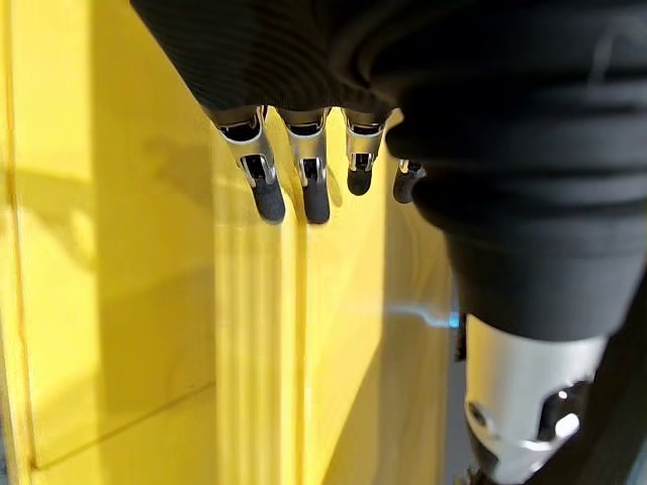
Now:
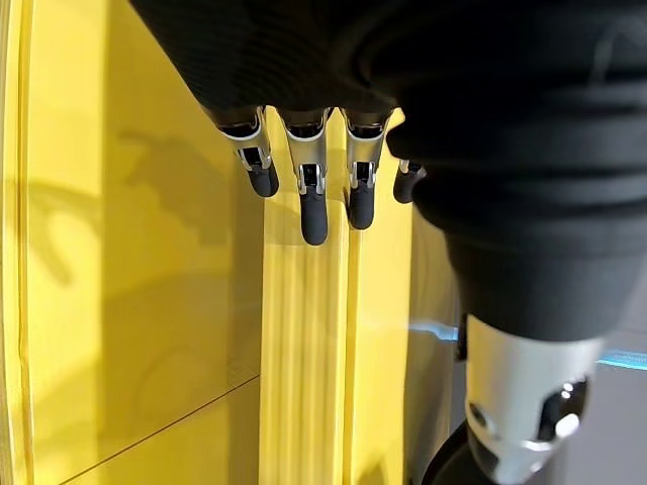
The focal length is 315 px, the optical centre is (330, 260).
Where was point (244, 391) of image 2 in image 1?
hidden
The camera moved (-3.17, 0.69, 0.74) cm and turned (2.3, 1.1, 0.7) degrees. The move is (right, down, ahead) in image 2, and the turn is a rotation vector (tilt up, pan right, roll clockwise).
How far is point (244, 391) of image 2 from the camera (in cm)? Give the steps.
Match in image 1: hidden, so can't triangulate
Depth by eye ≈ 52.4 cm
